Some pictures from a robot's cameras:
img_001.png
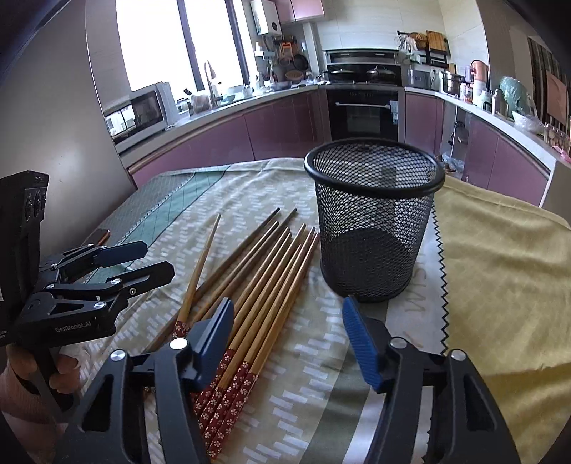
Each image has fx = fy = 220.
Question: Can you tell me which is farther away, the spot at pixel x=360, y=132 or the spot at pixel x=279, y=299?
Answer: The spot at pixel x=360, y=132

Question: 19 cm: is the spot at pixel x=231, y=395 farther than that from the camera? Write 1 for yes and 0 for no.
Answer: 0

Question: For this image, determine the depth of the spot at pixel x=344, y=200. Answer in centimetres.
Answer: Approx. 11.0 cm

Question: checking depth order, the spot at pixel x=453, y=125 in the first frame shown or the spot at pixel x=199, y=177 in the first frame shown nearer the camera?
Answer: The spot at pixel x=199, y=177 in the first frame shown

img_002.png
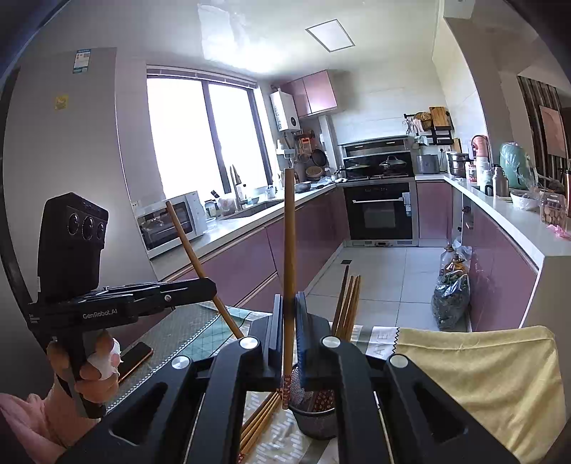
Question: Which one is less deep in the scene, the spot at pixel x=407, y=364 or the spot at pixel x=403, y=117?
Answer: The spot at pixel x=407, y=364

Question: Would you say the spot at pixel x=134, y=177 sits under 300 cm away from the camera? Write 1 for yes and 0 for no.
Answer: 1

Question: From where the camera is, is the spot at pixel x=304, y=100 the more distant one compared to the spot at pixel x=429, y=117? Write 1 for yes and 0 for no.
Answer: 1

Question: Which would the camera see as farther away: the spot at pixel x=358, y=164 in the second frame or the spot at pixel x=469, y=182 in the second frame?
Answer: The spot at pixel x=358, y=164 in the second frame

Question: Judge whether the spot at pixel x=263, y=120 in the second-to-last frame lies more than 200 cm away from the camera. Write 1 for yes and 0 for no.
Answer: 0

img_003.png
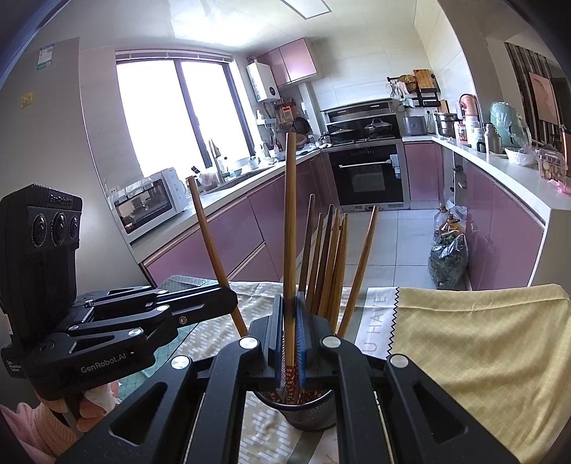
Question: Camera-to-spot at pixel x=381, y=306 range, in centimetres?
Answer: Approx. 30.3 cm

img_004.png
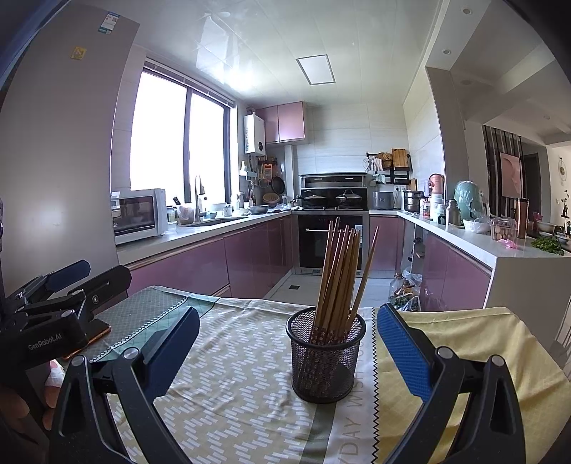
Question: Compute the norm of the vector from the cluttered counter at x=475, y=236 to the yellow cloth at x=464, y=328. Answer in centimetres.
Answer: Approx. 67.9 cm

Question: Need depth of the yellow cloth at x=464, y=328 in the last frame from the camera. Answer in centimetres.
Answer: Approx. 28.8 cm

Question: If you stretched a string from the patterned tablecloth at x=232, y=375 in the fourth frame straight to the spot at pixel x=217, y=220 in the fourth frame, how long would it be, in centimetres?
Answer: Approx. 168.4 cm

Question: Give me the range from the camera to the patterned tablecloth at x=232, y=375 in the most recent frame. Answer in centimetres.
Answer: Approx. 26.8 cm

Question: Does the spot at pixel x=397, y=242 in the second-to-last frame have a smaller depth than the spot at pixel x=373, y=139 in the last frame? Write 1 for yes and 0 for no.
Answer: 1

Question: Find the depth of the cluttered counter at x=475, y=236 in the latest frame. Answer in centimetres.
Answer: Approx. 70.1 cm

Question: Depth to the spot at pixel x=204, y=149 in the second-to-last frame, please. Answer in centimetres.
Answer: Approx. 174.8 cm

